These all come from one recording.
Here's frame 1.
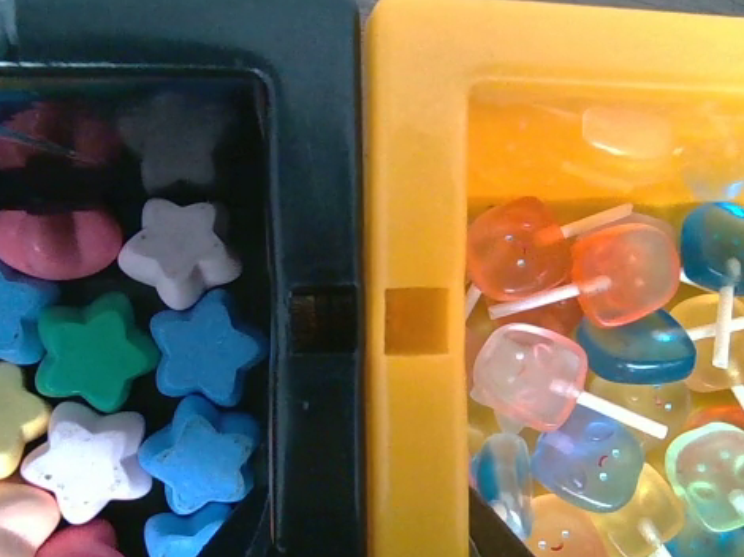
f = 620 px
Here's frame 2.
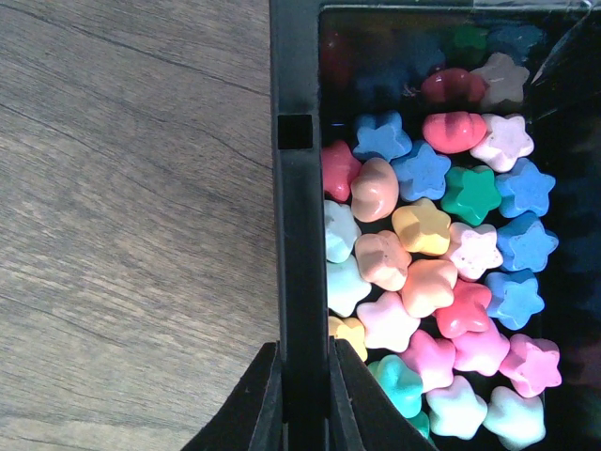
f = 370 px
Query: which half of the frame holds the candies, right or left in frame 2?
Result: Right
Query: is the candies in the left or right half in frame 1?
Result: Left
